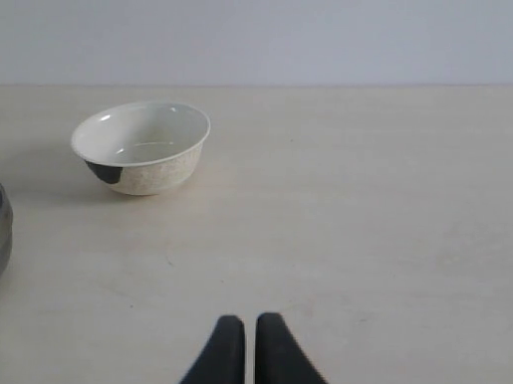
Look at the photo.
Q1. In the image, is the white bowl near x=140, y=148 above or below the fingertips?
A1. above

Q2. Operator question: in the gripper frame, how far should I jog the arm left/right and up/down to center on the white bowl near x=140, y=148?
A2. left by 10.8 cm, then down by 3.6 cm

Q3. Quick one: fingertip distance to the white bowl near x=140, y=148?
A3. 41.2 cm

